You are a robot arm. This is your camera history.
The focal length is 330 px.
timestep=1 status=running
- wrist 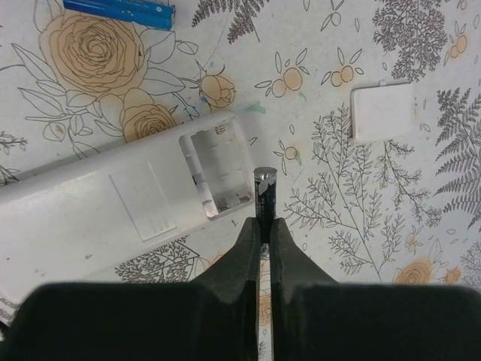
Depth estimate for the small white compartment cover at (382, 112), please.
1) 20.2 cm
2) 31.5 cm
1
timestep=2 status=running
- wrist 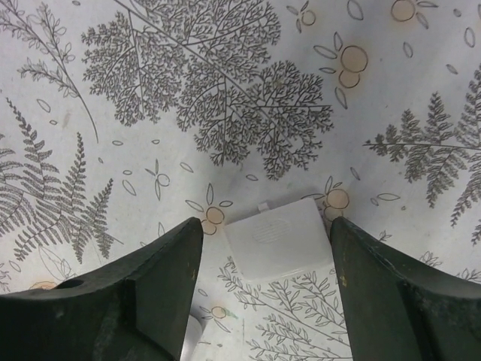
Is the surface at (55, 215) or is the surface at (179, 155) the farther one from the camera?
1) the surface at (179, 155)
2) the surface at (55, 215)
2
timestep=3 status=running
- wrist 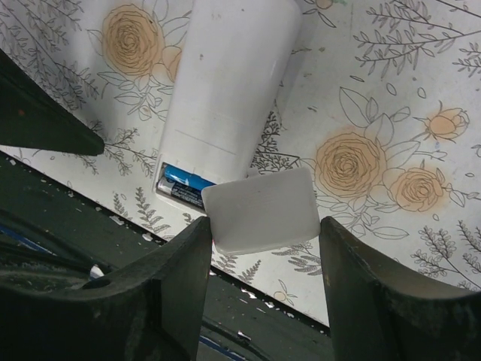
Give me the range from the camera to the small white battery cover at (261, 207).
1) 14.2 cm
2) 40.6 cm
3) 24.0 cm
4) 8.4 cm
1
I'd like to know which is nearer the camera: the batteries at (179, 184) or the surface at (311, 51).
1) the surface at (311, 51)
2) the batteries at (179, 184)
1
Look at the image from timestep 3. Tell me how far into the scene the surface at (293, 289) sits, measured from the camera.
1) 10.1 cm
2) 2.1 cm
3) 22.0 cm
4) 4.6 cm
3
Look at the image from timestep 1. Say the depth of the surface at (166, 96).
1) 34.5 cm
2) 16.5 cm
2
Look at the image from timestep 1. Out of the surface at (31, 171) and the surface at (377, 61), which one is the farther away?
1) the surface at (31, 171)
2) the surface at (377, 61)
2
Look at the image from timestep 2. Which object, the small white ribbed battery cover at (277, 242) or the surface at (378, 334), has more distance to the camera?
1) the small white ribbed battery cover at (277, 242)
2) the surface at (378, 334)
1
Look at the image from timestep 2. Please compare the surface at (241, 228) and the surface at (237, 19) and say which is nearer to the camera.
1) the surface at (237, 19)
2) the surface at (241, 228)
1
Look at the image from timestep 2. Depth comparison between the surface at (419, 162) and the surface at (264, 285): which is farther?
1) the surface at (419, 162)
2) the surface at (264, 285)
2
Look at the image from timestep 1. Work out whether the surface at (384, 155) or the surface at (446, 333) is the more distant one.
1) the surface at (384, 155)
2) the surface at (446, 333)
1
